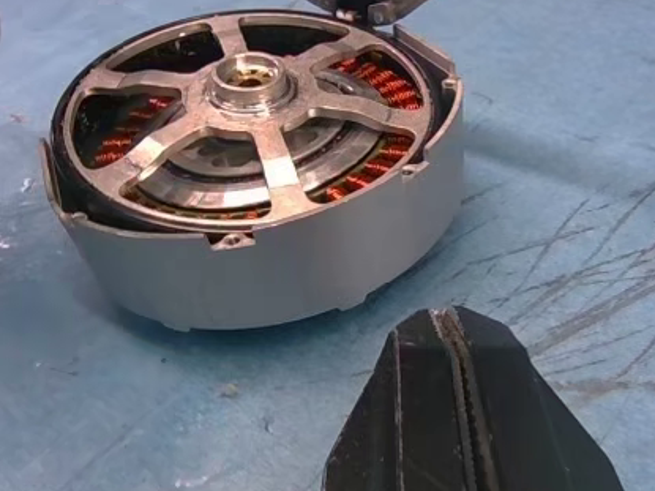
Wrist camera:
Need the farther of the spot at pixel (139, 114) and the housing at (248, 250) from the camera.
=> the spot at pixel (139, 114)
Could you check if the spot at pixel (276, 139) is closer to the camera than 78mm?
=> no
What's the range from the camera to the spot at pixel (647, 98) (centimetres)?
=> roughly 18.8cm
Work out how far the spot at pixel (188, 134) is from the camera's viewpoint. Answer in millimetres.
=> roughly 137mm
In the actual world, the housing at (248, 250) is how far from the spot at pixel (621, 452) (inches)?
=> roughly 3.0in
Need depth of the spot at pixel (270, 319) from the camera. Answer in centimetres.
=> roughly 12.8cm
